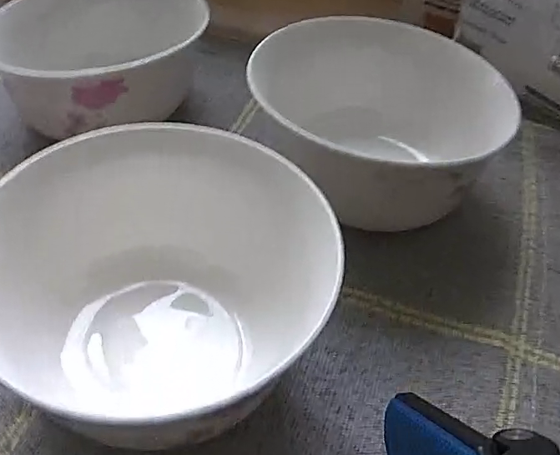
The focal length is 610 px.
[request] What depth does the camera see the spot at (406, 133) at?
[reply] 28.8 cm.
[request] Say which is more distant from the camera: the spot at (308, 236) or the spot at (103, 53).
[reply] The farther one is the spot at (103, 53).
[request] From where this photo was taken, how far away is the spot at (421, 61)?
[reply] I'd estimate 27.9 cm.
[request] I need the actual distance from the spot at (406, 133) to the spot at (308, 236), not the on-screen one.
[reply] 12.3 cm or so.
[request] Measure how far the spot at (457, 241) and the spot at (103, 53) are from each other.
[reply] Somewhere around 20.7 cm.
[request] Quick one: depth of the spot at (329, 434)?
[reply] That's 18.9 cm.
